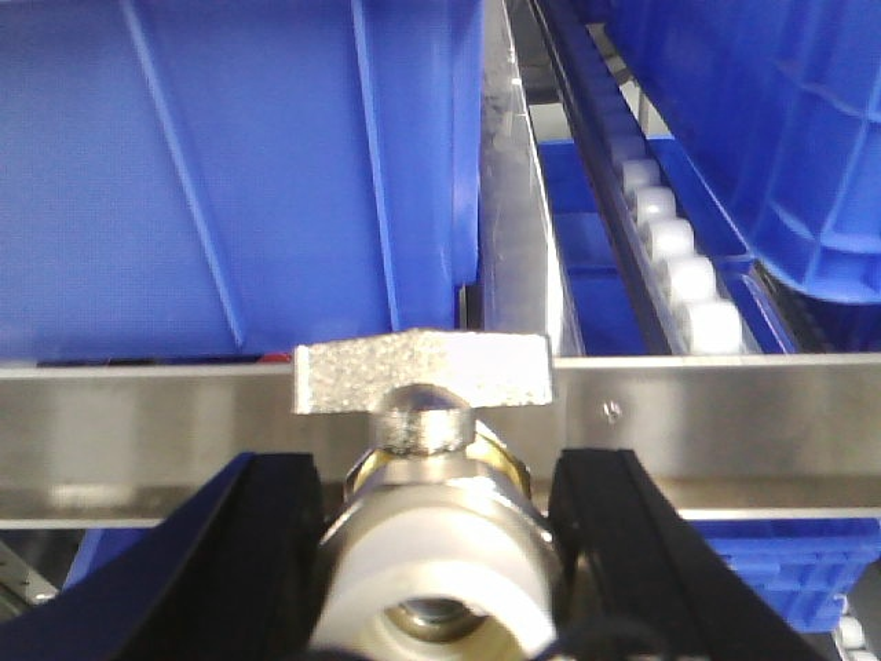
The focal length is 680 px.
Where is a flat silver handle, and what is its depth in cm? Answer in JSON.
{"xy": [420, 375], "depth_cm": 12.3}
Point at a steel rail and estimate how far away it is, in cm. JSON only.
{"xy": [715, 428], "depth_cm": 26.5}
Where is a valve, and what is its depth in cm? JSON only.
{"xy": [434, 557], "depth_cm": 8.9}
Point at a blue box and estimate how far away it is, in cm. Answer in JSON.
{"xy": [205, 179], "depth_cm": 24.5}
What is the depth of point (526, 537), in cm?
9.9
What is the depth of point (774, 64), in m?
0.299
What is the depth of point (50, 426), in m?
0.282
